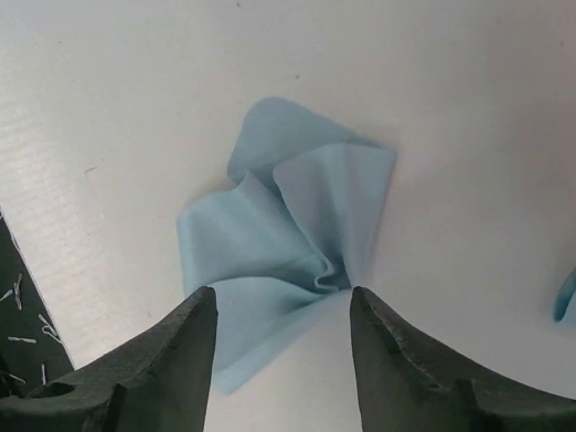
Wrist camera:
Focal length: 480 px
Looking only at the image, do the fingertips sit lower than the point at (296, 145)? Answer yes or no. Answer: yes
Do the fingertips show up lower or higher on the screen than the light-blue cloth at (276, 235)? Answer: lower
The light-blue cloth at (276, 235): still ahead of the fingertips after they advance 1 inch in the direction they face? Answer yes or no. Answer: yes
